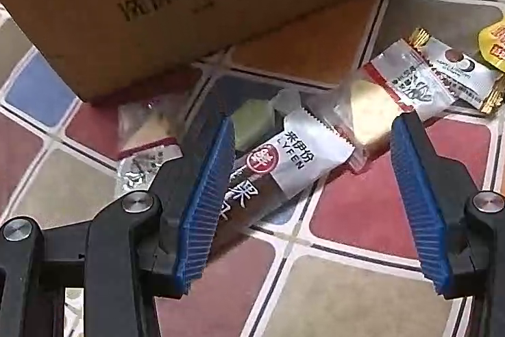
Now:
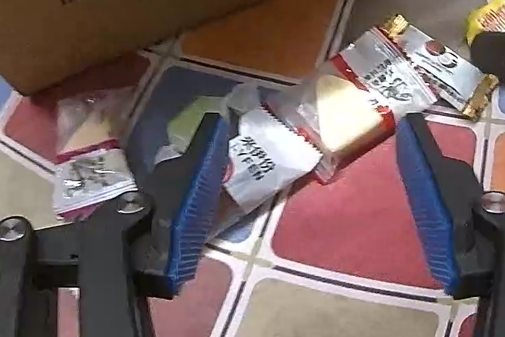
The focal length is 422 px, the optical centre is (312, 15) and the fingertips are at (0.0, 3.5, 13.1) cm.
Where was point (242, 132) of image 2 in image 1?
[286, 128]
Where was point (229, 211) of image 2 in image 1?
[273, 197]
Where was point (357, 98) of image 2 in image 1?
[386, 99]
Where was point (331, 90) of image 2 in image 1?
[363, 93]
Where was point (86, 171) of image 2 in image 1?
[146, 165]
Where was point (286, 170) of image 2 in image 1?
[324, 161]
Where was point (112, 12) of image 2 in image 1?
[170, 28]
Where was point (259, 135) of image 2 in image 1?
[300, 131]
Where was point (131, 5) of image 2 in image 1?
[187, 21]
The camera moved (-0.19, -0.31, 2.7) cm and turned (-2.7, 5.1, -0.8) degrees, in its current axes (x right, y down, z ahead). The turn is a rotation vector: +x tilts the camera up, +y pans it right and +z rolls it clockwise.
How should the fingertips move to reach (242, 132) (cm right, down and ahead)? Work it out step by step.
Match in image 1: (286, 128)
Lens distortion: small
Without the rotation = (286, 128) rotated by (2.7, -5.1, 0.8) degrees = (247, 107)
Parallax in y = 107 − 132 = -25 px
Pixels from centre = 107 − 15 = 92 px
Depth = (focal length × move down − pixels from centre × move ahead) ÷ parallax = (422 × (-0.31) − 92 × 2.7) ÷ (-25) = (-130.82 − 248.4) ÷ (-25) = -379.22 ÷ (-25) = 15.2 cm
Right of the camera ≈ -2.6 cm
Down from the camera ≈ 4.4 cm
Offset = (right, down, depth) − fingertips = (-2.6, 4.4, 15.2) − (0.0, 3.5, 13.1) = (-2.6, 0.9, 2.1) cm
Between the fingers? no
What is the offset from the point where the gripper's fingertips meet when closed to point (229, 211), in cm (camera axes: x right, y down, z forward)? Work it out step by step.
Match in image 1: (273, 197)
Lens distortion: too large to triangulate
Estimated depth ≈ 13.6 cm
Right of the camera ≈ -2.9 cm
Down from the camera ≈ 6.9 cm
Offset = (right, down, depth) − fingertips = (-2.9, 6.9, 13.6) − (0.0, 3.5, 13.1) = (-2.9, 3.4, 0.5) cm
Between the fingers? no
